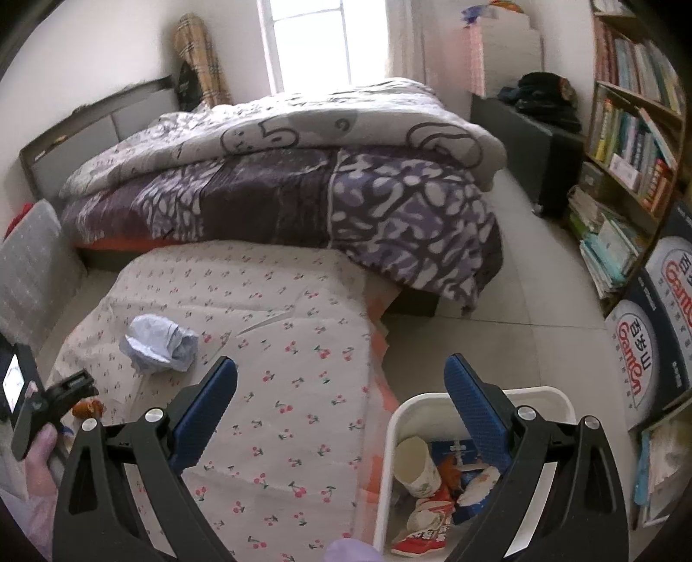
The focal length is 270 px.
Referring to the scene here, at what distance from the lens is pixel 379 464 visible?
8.20 inches

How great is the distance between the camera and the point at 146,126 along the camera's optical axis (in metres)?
1.34

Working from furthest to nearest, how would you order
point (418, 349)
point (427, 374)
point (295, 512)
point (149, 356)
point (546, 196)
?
point (546, 196)
point (418, 349)
point (427, 374)
point (149, 356)
point (295, 512)

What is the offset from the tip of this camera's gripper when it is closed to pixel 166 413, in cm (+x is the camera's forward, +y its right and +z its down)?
(-6.6, -5.6, 0.3)

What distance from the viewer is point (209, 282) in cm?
37.5

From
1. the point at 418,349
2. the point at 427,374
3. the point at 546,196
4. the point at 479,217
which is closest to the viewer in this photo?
the point at 479,217

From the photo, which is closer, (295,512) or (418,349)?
(295,512)

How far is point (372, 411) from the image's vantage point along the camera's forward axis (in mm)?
249

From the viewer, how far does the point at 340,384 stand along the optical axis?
258mm

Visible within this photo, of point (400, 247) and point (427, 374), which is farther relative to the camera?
point (427, 374)

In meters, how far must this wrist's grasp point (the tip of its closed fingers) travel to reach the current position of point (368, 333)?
0.19

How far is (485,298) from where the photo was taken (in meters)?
0.64

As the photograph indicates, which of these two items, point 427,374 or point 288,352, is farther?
point 427,374

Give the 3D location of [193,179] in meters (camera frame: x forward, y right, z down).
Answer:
(0.500, -0.330, -0.242)

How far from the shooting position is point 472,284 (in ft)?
1.29

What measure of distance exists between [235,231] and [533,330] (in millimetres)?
730

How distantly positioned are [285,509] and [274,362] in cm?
16.1

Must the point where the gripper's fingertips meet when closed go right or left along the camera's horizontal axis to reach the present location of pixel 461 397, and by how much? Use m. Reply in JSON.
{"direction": "right", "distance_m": 0.045}

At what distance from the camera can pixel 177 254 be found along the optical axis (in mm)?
445

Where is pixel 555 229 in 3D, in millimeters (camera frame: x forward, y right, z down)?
(813, 885, -235)

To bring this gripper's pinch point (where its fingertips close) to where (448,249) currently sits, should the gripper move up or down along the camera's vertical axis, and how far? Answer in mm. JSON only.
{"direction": "up", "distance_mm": 94}

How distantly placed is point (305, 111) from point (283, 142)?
0.08m

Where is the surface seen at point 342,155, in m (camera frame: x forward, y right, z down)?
(0.446, 0.004, -0.239)

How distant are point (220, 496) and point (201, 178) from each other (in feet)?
1.87

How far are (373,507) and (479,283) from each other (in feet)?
1.25

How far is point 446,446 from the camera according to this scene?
34.8 cm

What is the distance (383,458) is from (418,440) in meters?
0.14
